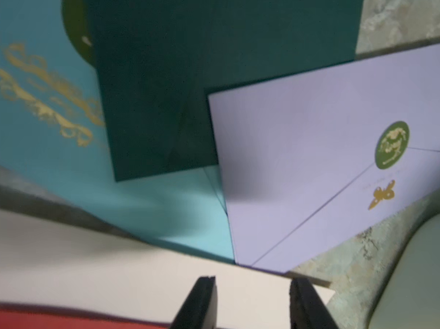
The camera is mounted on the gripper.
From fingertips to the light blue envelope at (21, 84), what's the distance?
0.099 metres
